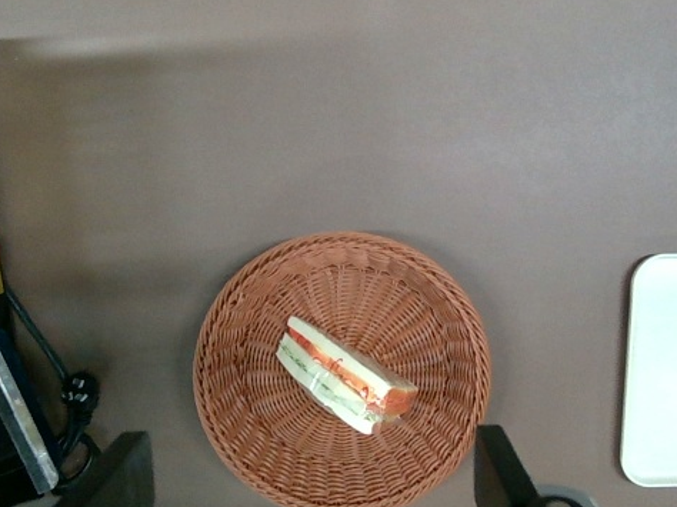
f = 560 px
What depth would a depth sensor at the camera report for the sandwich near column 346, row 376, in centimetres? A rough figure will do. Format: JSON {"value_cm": 50}
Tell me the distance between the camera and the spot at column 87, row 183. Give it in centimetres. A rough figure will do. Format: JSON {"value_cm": 59}
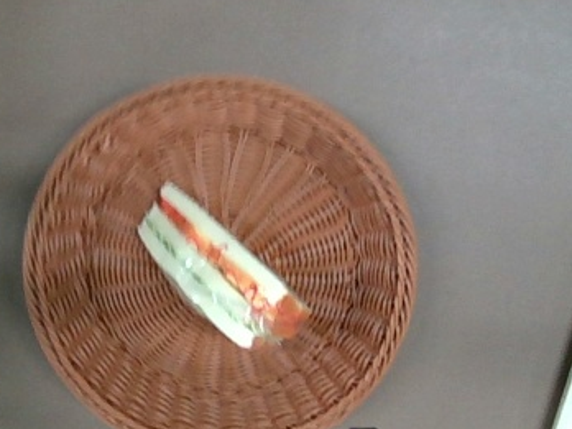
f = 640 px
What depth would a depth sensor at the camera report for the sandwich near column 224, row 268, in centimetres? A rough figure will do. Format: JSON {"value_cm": 43}
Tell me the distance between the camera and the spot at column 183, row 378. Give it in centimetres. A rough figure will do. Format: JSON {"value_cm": 53}
